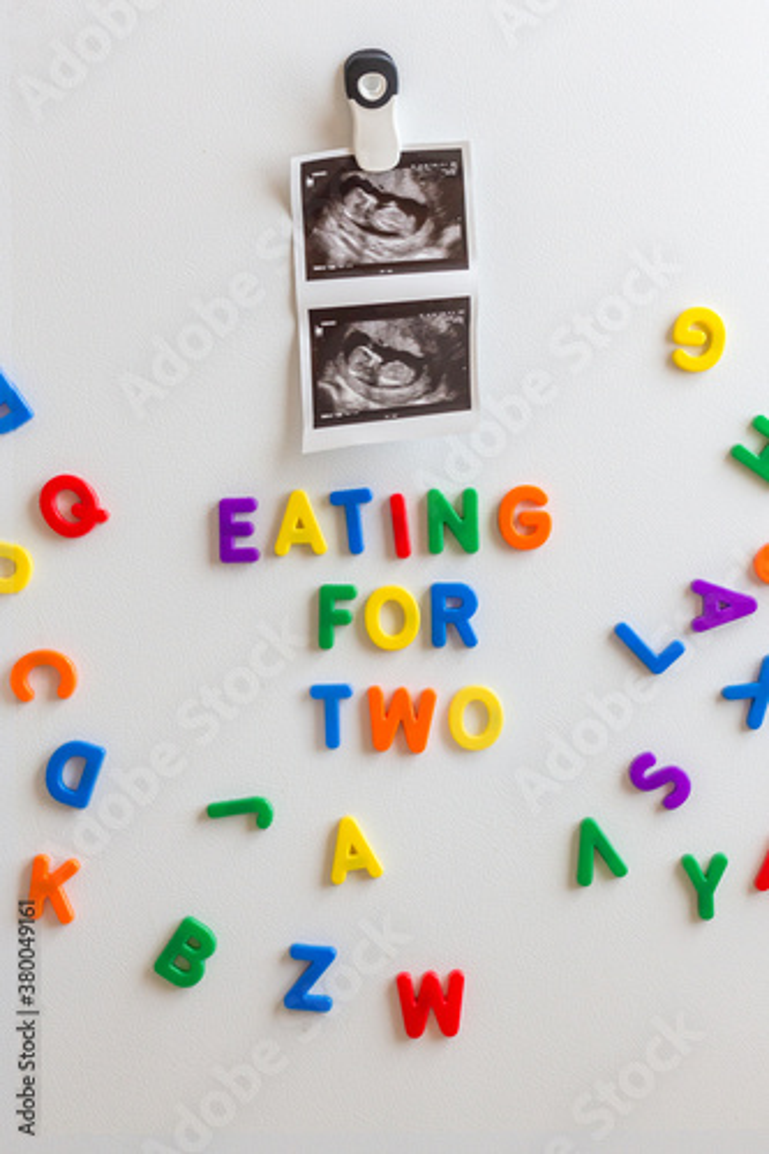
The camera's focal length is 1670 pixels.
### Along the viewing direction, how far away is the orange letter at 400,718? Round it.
around 102 centimeters

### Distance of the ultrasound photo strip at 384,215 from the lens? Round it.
around 100 centimeters

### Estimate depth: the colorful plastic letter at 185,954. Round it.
around 101 centimeters

